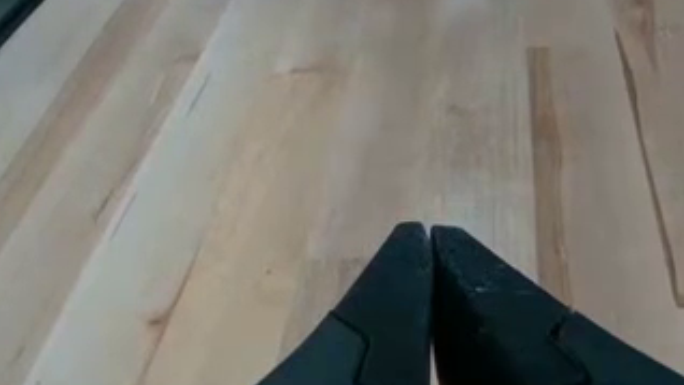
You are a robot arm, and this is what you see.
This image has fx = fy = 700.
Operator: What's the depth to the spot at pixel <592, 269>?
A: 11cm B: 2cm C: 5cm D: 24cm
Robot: D
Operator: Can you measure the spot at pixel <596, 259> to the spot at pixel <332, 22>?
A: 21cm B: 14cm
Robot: A
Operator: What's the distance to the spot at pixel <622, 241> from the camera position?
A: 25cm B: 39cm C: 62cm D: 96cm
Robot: A
